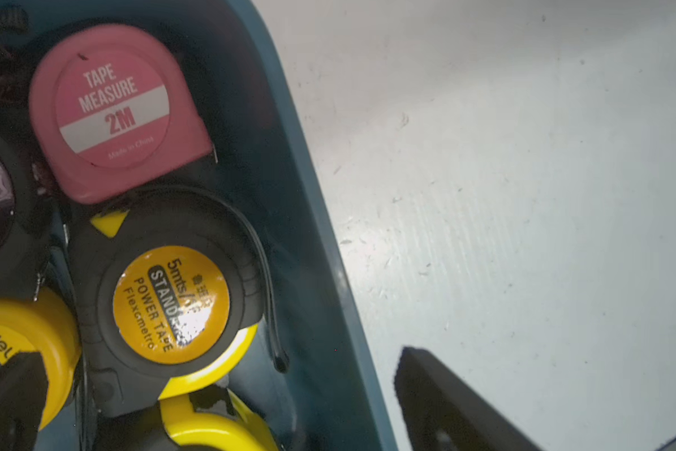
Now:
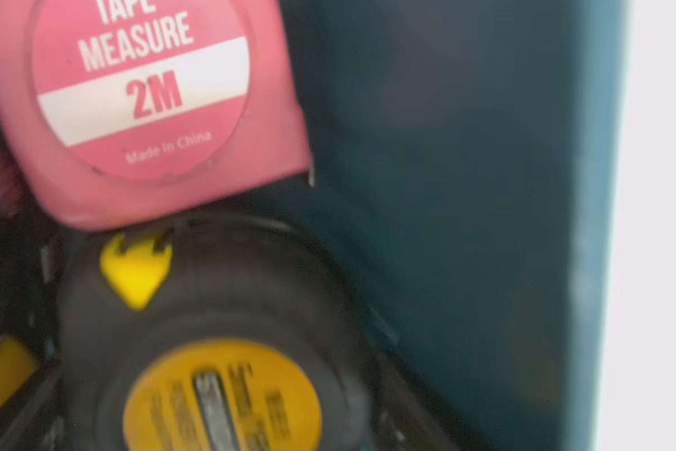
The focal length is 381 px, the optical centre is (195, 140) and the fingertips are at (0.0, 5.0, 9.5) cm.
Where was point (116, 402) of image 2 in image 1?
[107, 295]
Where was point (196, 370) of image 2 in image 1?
[150, 269]
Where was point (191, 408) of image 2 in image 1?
[150, 292]
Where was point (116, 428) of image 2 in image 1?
[108, 310]
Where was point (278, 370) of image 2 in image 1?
[196, 260]
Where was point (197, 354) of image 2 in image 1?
[149, 259]
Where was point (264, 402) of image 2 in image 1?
[191, 280]
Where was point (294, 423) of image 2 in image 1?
[211, 291]
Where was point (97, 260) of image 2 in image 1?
[90, 220]
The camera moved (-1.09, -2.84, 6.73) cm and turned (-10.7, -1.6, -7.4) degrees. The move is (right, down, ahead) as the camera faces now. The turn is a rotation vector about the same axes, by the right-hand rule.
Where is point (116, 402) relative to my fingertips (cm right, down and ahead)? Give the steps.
In image 1: (107, 295)
Lens distortion: small
Corrected for the turn = (107, 295) rotated by (10.7, 1.6, 7.4) degrees = (109, 206)
Disparity in y = 206 − 402 = -196 px
Pixels from centre = 206 − 140 = 66 px
Depth = (focal length × move down − pixels from centre × move ahead) ÷ disparity = (381 × (-2.84) − 66 × 6.73) ÷ (-196) = (-1082.04 − 444.18) ÷ (-196) = -1526.22 ÷ (-196) = 7.8 cm
Right of the camera ≈ -1.7 cm
Down from the camera ≈ 5.0 cm
Offset = (right, down, depth) − fingertips = (-1.7, 5.0, 7.8) − (0.0, 5.0, 9.5) = (-1.7, 0.0, -1.7) cm
Between the fingers? yes
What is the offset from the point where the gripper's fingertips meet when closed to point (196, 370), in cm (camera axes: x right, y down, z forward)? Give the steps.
In image 1: (150, 269)
Lens distortion: small
Corrected for the turn = (150, 269) rotated by (10.7, 1.6, 7.4) degrees = (151, 188)
Disparity in y = 188 − 370 = -182 px
Pixels from centre = 188 − 140 = 48 px
Depth = (focal length × move down − pixels from centre × move ahead) ÷ disparity = (381 × (-2.84) − 48 × 6.73) ÷ (-182) = (-1082.04 − 323.04) ÷ (-182) = -1405.08 ÷ (-182) = 7.7 cm
Right of the camera ≈ 0.0 cm
Down from the camera ≈ 4.4 cm
Offset = (right, down, depth) − fingertips = (0.0, 4.4, 7.7) − (0.0, 5.0, 9.5) = (0.0, -0.6, -1.8) cm
Between the fingers? maybe
